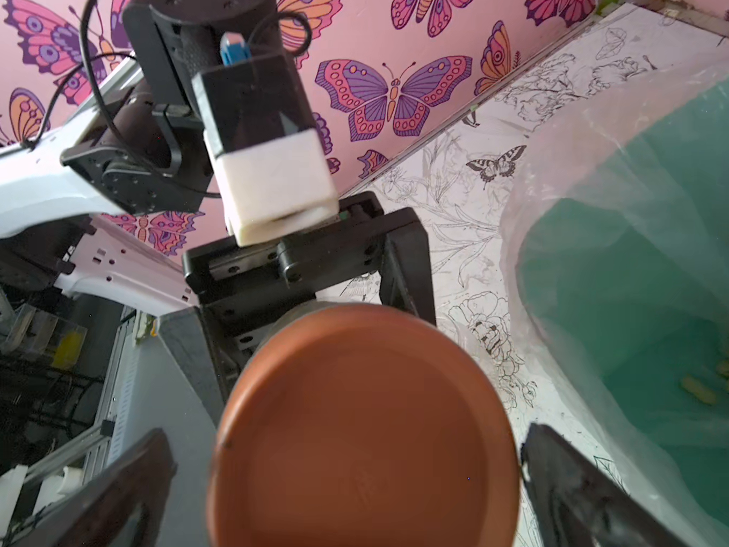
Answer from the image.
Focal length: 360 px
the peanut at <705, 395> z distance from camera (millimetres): 311
